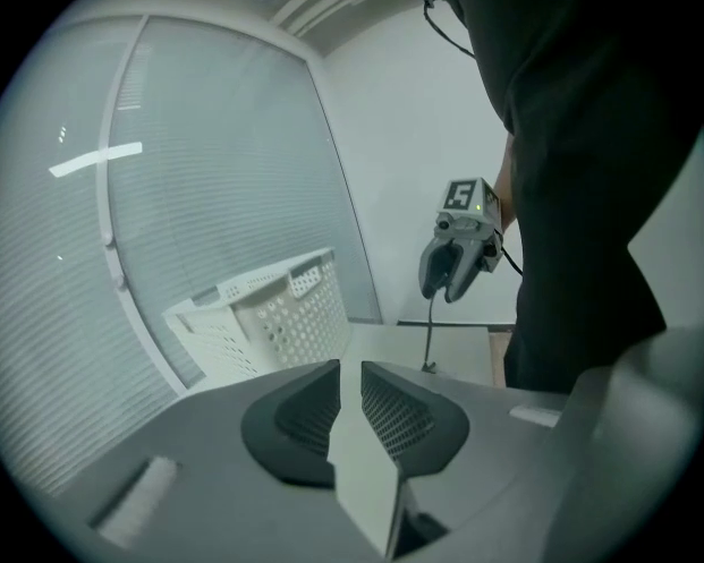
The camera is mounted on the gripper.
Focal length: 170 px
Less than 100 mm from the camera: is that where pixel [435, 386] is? yes
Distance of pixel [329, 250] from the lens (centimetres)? Looks like 32.3 cm.
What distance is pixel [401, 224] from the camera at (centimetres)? Its depth is about 105.4 cm.
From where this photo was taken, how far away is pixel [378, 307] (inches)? It's 50.3 in away.
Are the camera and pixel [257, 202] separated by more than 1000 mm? no
